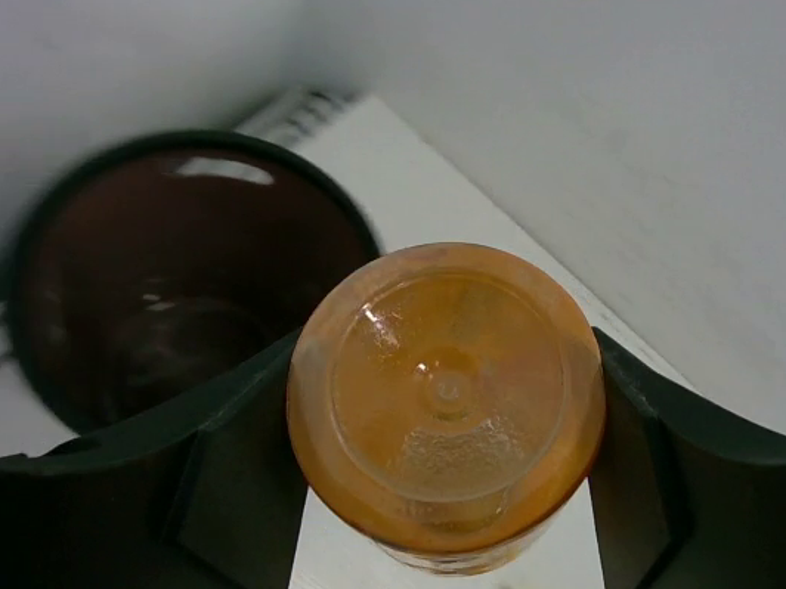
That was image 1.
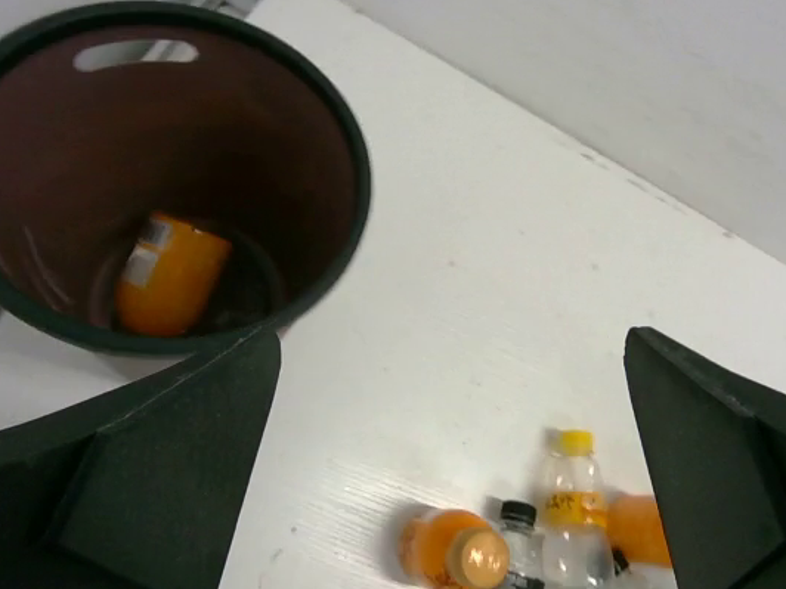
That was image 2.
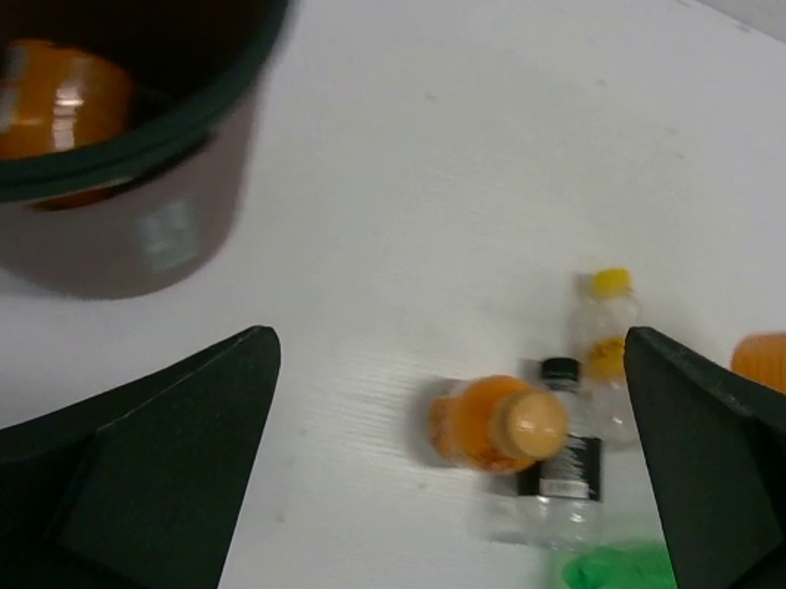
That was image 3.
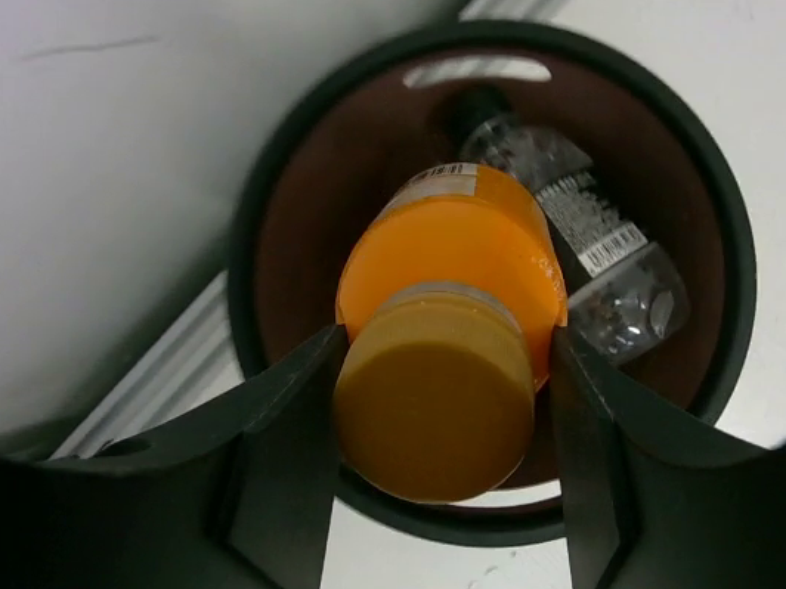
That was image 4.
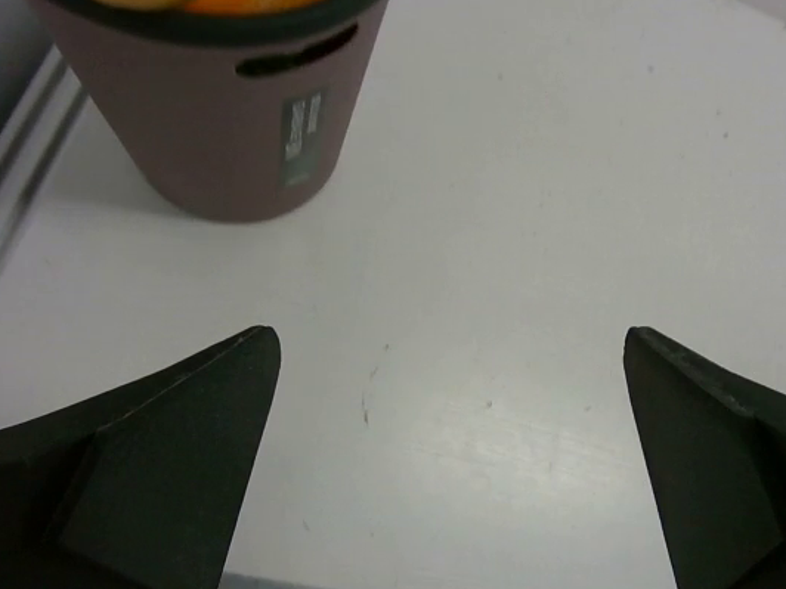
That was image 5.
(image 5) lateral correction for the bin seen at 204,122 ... left
